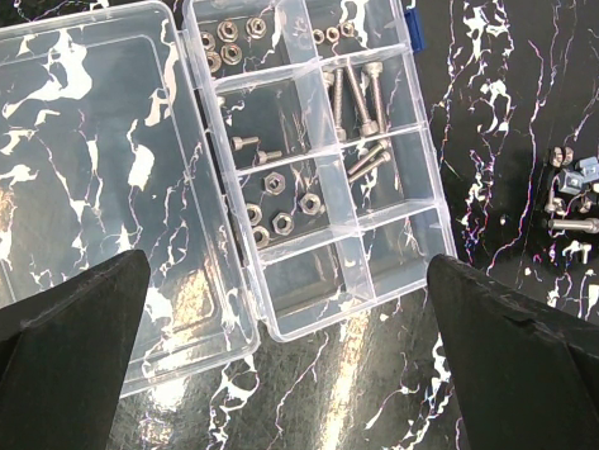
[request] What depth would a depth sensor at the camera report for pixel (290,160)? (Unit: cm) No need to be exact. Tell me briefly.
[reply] Looks like 30 cm.
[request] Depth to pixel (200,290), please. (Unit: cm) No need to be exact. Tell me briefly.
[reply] Around 30 cm.
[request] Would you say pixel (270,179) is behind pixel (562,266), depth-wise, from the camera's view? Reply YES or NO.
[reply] NO
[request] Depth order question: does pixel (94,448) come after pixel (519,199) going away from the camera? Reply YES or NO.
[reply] NO
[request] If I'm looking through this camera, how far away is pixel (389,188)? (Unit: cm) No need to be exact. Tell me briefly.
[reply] Somewhere near 35 cm.
